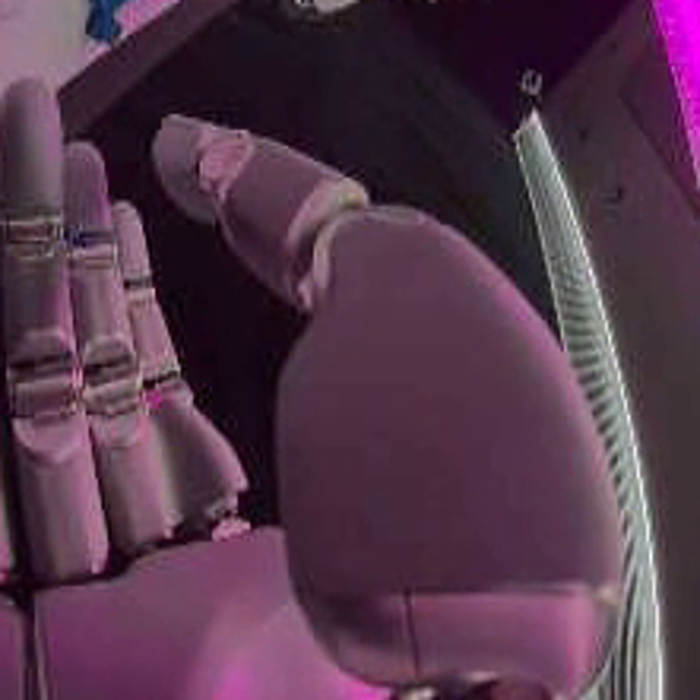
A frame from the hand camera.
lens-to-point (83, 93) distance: 289 millimeters
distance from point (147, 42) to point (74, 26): 187 millimeters
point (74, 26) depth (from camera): 207 millimeters
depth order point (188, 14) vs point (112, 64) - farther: Point (188, 14)
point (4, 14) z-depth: 135 millimeters
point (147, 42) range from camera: 367 millimeters
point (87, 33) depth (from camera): 220 millimeters
